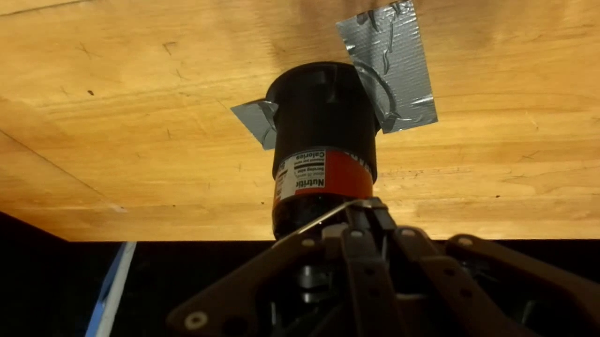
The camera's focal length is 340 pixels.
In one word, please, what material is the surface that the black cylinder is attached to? Wood
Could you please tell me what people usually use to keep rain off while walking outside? An umbrella
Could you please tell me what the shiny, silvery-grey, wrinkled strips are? They are pieces of duct tape.
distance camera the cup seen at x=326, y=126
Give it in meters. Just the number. 0.247
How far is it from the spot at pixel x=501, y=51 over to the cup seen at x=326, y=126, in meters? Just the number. 0.130
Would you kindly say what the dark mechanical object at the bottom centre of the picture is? A gripper
